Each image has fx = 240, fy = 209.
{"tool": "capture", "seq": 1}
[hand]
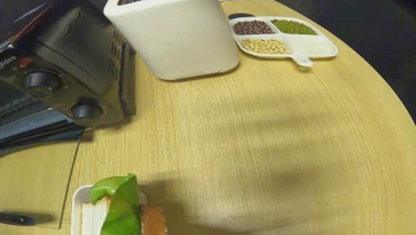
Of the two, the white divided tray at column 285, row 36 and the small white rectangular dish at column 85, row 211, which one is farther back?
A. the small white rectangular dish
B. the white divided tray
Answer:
B.
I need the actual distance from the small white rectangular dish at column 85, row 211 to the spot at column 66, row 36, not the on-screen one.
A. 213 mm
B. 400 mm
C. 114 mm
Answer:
A.
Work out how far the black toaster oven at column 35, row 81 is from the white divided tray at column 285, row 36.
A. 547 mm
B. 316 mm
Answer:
B.
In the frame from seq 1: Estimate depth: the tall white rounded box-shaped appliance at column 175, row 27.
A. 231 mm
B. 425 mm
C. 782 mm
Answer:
A.
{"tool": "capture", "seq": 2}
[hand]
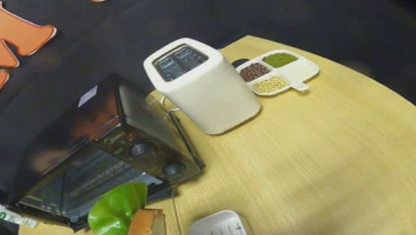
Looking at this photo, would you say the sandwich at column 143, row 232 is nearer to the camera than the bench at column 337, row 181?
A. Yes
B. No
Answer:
A.
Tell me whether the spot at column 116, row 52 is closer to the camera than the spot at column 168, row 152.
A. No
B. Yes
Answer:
A.
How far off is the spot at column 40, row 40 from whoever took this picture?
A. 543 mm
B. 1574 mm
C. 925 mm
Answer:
A.
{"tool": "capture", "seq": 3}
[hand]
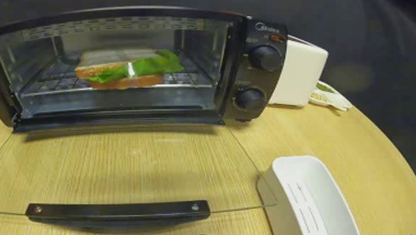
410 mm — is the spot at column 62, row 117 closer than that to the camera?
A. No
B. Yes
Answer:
B.
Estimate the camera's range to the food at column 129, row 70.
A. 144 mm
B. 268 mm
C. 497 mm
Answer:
B.
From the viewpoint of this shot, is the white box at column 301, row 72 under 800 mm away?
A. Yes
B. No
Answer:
A.
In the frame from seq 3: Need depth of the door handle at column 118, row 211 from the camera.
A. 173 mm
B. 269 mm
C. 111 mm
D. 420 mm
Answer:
A.
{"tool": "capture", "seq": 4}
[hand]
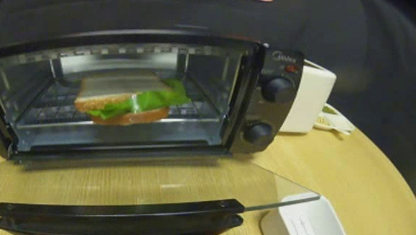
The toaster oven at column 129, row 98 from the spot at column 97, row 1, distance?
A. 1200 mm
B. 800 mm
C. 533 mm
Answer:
C.
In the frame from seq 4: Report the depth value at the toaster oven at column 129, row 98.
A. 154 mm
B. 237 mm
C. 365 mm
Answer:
B.
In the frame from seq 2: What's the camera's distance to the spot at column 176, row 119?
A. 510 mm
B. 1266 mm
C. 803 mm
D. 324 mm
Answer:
A.
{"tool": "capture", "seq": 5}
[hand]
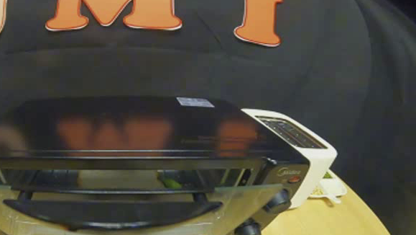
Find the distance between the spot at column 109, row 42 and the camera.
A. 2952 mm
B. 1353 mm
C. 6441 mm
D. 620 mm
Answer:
D.
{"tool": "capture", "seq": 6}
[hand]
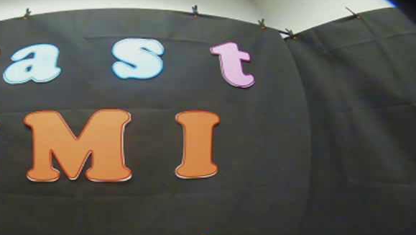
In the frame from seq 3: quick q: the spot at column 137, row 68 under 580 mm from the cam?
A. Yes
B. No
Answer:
A.
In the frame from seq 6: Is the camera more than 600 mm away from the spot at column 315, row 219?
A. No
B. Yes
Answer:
B.
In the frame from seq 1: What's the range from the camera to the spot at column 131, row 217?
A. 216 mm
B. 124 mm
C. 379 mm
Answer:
B.
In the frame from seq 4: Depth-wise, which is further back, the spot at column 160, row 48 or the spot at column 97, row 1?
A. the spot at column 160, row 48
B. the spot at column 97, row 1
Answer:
B.
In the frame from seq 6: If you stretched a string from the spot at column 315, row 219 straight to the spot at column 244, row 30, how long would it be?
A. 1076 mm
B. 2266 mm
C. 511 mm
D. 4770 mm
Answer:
A.
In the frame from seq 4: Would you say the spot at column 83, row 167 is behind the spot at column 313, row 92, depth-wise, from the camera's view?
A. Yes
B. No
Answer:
B.
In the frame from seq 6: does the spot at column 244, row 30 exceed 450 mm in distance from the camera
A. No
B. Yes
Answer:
B.
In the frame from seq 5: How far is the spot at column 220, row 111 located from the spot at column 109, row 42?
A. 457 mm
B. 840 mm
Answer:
A.
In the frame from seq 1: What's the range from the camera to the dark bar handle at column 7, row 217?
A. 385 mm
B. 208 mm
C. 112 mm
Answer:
B.
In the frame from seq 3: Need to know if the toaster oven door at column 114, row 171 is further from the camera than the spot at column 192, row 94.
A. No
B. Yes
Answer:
A.
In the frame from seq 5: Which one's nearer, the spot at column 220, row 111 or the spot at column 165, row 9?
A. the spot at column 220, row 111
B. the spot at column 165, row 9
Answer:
A.
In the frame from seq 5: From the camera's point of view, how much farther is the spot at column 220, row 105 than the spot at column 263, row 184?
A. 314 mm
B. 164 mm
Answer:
B.
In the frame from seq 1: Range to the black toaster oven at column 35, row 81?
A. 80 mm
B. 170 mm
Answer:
B.
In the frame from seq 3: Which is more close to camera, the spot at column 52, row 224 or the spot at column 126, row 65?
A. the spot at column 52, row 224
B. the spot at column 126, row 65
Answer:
A.
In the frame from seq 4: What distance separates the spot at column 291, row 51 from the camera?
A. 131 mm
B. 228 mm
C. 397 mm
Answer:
B.
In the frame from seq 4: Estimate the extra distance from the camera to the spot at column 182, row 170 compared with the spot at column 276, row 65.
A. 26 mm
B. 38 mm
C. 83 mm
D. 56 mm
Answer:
D.
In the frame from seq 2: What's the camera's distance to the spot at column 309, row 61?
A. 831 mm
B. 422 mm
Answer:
B.
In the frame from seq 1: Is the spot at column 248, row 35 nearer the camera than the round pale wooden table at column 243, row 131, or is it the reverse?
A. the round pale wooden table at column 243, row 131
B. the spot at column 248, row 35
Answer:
A.
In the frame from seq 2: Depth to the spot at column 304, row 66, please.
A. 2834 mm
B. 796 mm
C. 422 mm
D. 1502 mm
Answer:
C.
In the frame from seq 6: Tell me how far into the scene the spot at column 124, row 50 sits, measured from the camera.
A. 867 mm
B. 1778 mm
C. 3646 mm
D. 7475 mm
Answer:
A.
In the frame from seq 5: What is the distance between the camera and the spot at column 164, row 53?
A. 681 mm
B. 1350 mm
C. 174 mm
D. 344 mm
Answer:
A.
